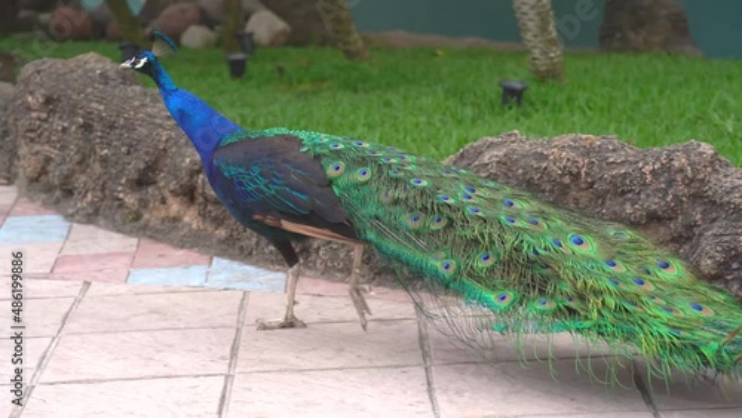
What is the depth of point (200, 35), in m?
13.234
